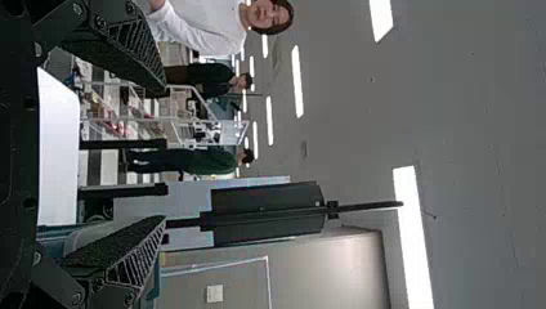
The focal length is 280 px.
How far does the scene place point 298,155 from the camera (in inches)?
185.00

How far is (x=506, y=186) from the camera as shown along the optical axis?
1492 mm

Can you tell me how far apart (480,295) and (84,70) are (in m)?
3.61

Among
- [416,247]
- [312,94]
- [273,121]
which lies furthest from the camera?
[273,121]

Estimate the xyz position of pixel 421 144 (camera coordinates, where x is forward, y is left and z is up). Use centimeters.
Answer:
(208.2, -111.5, 6.4)

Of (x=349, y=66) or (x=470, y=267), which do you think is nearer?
(x=470, y=267)

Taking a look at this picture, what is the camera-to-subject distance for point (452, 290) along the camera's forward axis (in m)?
1.83

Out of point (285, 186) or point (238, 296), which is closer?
point (285, 186)

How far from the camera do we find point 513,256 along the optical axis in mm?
1469

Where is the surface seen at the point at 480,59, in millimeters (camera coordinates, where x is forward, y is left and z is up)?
(1621, -1221, 550)

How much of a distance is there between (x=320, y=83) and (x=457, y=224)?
259.1 centimetres

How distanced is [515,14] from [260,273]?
2.36 m

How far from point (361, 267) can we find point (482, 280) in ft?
3.28

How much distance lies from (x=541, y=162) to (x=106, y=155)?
11.410 ft

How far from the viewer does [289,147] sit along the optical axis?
517.0cm

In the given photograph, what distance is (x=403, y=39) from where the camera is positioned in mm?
2257

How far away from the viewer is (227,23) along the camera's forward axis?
1.47 meters

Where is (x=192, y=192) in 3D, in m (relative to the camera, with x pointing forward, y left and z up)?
(2.365, 0.683, -0.332)

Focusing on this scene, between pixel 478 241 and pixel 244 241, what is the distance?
141.0 cm

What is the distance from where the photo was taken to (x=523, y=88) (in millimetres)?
1406

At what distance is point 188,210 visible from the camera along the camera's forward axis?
7.629 feet

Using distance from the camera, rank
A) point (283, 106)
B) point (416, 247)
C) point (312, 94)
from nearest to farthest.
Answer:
point (416, 247), point (312, 94), point (283, 106)

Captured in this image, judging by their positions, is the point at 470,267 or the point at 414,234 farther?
the point at 414,234
